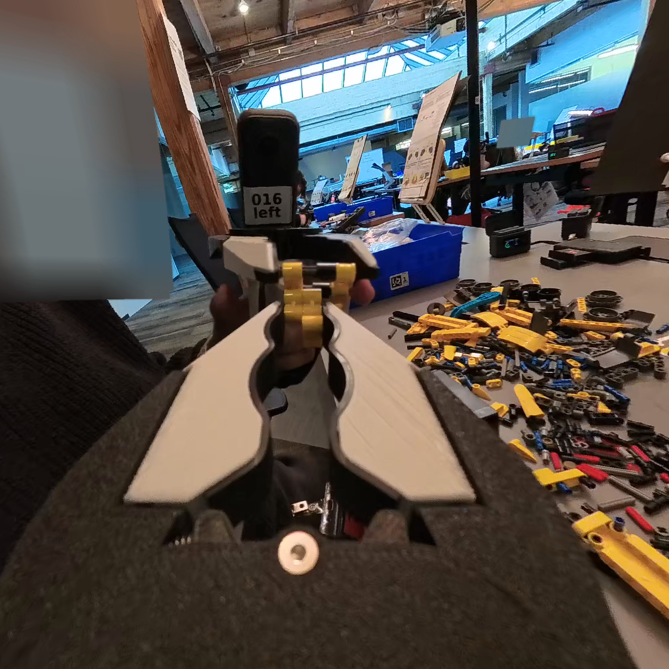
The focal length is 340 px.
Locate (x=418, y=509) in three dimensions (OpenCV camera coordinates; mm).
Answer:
(15, 32, 64)

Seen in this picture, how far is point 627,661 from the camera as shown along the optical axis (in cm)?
4.8

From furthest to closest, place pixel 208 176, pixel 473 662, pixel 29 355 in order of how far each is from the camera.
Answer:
pixel 208 176 → pixel 29 355 → pixel 473 662

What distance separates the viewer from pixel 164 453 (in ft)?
0.23

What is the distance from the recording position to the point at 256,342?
0.10 m

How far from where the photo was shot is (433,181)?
140.1cm

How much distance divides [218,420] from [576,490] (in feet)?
0.93

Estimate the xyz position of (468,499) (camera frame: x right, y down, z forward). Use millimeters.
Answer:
(25, 31, 66)

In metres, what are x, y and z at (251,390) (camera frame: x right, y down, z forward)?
(-0.022, 0.015, 0.088)

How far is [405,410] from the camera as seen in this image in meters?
0.09

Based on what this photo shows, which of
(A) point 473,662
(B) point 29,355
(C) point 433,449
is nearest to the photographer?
(A) point 473,662

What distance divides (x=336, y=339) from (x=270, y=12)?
22.251 feet

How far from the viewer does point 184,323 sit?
11.770 feet

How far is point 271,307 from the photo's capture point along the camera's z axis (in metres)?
0.12

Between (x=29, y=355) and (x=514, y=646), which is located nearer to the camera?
(x=514, y=646)

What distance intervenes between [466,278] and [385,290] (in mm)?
171

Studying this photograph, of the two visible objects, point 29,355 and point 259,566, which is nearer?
point 259,566

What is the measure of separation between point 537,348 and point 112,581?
17.95 inches

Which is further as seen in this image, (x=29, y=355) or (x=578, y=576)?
(x=29, y=355)

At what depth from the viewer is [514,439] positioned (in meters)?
0.31

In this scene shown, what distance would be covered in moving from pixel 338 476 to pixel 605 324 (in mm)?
487

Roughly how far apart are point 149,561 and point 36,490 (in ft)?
0.70

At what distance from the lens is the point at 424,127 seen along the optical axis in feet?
4.96
